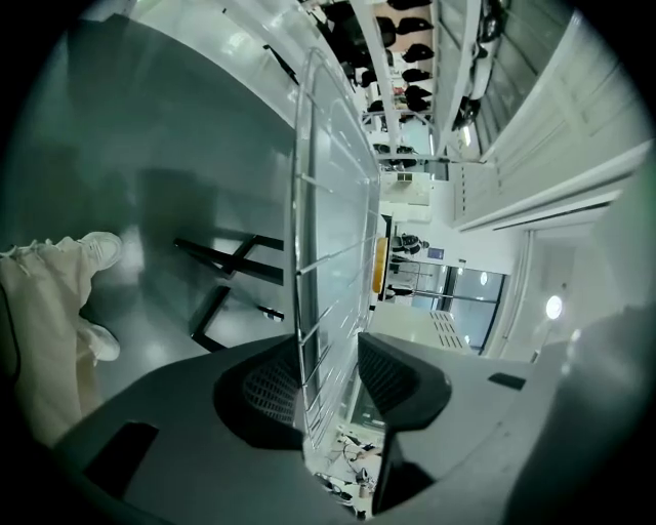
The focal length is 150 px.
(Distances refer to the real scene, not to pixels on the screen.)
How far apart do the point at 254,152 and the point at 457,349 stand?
1237 mm

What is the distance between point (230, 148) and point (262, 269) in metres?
0.779

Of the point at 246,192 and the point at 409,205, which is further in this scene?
the point at 409,205

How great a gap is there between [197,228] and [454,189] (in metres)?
5.033

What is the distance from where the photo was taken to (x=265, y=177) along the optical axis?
0.892 metres

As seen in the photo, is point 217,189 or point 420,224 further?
point 420,224

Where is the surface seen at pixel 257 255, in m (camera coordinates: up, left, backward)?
(0.039, 0.451, -0.912)

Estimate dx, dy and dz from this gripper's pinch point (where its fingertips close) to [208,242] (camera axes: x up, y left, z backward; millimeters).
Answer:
(149, 598, -527)

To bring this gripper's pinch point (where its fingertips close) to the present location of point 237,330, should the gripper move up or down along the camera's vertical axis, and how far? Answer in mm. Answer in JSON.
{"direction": "down", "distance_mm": 358}

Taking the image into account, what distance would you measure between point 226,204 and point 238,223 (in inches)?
4.82

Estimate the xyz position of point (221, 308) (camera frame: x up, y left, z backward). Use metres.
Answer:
(-0.246, 0.579, -0.713)

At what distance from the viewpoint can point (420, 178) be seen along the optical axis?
10.786 feet

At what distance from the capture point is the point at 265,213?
0.943 m

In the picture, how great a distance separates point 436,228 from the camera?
3.546 m

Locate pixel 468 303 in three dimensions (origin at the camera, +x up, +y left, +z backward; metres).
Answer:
(-1.167, -3.944, -3.472)

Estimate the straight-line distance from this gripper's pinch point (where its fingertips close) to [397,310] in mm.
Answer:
397

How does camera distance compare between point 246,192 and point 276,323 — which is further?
point 276,323

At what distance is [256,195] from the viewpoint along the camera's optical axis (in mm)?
854

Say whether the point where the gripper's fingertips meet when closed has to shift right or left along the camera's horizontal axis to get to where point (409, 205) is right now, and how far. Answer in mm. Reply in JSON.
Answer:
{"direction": "right", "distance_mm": 2023}

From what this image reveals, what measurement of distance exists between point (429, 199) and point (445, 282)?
7.496ft

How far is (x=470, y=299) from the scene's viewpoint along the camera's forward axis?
11.258 ft

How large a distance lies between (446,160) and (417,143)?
11.130 feet

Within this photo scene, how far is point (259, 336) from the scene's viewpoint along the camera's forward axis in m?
0.971

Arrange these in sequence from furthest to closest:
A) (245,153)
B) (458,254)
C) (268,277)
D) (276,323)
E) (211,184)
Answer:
(458,254), (276,323), (245,153), (211,184), (268,277)

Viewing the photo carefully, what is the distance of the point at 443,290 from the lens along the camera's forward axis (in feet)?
12.206

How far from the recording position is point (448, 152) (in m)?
3.088

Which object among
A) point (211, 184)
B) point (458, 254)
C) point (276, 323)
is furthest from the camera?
point (458, 254)
